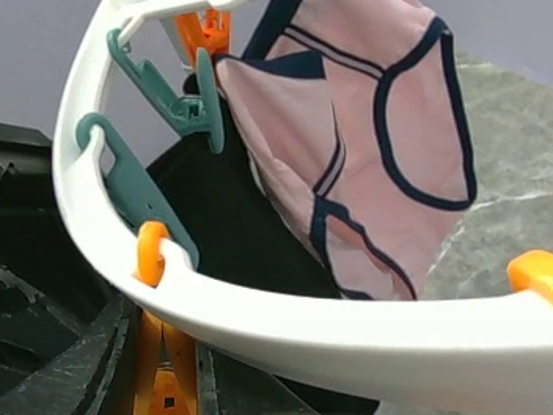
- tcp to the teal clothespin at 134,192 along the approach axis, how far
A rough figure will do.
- 0.03 m
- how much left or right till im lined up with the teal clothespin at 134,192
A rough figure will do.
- left by 0.01 m
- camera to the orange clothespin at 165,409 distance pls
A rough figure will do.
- 0.14 m
